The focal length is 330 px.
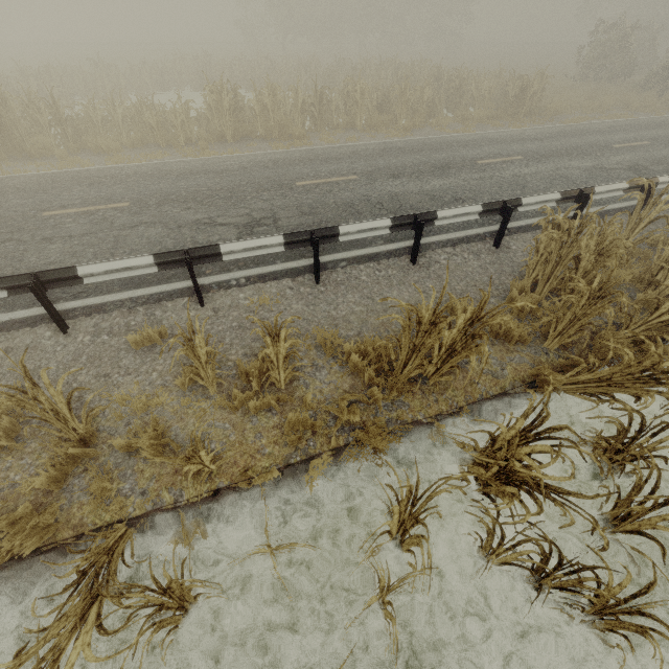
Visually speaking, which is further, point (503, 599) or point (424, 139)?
point (424, 139)

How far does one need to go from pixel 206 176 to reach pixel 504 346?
8841mm

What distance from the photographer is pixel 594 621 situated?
3020 mm

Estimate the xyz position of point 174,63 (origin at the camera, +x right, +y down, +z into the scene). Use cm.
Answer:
(-1080, -1826, 2252)

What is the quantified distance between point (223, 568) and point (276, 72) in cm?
2631

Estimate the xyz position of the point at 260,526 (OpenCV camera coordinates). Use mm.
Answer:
(-827, 2153, 3754)

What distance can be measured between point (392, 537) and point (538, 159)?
12.2 metres

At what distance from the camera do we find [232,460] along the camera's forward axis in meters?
3.82

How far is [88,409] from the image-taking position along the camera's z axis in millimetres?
4172

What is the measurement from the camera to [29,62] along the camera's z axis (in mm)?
29750

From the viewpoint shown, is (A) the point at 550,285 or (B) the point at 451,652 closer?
(B) the point at 451,652

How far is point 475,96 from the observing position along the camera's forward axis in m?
17.0

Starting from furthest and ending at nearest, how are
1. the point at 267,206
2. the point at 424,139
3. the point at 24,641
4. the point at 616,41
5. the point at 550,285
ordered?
the point at 616,41, the point at 424,139, the point at 267,206, the point at 550,285, the point at 24,641

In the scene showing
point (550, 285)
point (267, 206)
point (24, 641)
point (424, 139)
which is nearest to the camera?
point (24, 641)

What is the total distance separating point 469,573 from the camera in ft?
12.0

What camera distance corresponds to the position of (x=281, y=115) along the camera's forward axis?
12922 mm

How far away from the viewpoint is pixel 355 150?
1154cm

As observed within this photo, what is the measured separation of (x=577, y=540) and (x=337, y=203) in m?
7.54

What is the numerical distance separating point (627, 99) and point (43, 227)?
28.9 metres

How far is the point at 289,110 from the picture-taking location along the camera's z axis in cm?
1435

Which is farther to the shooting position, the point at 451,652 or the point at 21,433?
the point at 21,433

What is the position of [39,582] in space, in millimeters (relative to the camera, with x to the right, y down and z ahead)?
(-2842, 2389, 3219)

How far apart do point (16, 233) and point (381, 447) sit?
8408 mm
